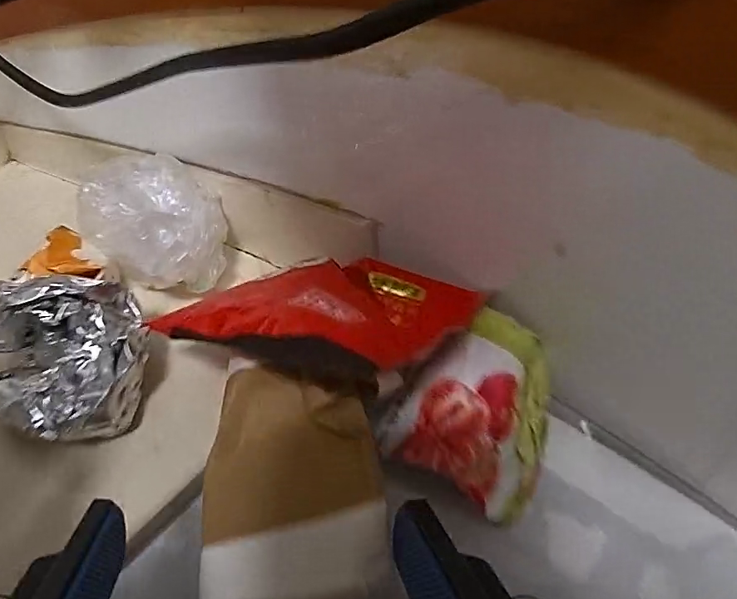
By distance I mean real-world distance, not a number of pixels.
The direct distance between the point at (560, 286) and the point at (191, 241) works out to 0.135 metres.
The camera sees the point at (191, 241) at a depth of 0.191 metres.
The estimated depth of the point at (448, 269) from the camera is 0.174 metres.
A string stretched from the point at (282, 58) to the point at (297, 237) would measure 0.101 metres.
The camera sees the point at (400, 124) at a depth of 0.151 metres.
Relative to the camera, the point at (609, 276) sits at a depth of 0.136 metres.
The point at (560, 286) sits deeper in the scene than the point at (282, 58), by 0.033 metres.
